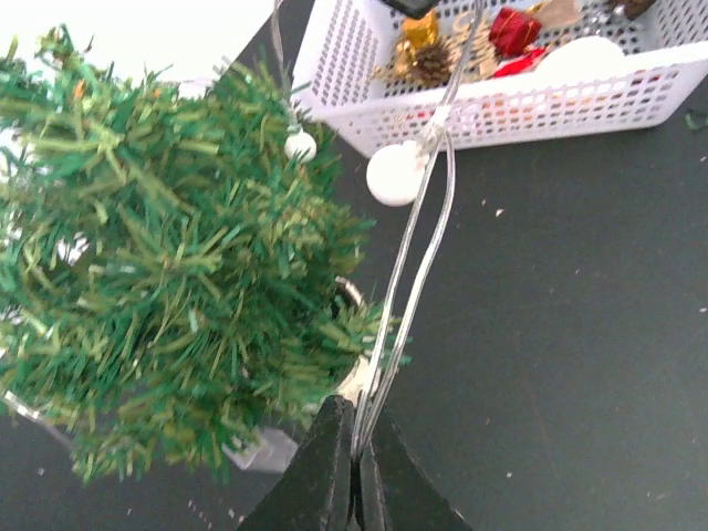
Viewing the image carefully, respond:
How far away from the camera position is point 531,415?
0.987 feet

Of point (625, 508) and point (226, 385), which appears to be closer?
point (226, 385)

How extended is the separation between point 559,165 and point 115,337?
1.208 feet

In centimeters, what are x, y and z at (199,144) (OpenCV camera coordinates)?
(-5.3, -4.2, 14.8)

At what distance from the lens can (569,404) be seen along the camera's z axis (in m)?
0.296

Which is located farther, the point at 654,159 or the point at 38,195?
the point at 654,159

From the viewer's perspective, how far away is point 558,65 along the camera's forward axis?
15.61 inches

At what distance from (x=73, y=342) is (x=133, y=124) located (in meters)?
0.084

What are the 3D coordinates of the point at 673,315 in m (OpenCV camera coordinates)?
(0.220, 0.033, 0.298)

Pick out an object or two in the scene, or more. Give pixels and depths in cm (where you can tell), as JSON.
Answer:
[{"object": "round bulb", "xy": [396, 175]}, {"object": "thin light string", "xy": [409, 277]}, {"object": "red ornament", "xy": [514, 29], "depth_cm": 41.5}, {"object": "pine cone", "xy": [433, 63], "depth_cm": 45.7}]

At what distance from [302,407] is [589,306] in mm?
243

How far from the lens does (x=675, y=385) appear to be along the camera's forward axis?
11.01 inches

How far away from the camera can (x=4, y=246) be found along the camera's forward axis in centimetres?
15.7

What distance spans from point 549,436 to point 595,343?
0.243 ft

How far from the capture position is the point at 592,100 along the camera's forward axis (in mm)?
328

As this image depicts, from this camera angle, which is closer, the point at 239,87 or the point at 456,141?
the point at 239,87

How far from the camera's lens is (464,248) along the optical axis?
37.9 cm

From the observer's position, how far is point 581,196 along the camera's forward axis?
363mm
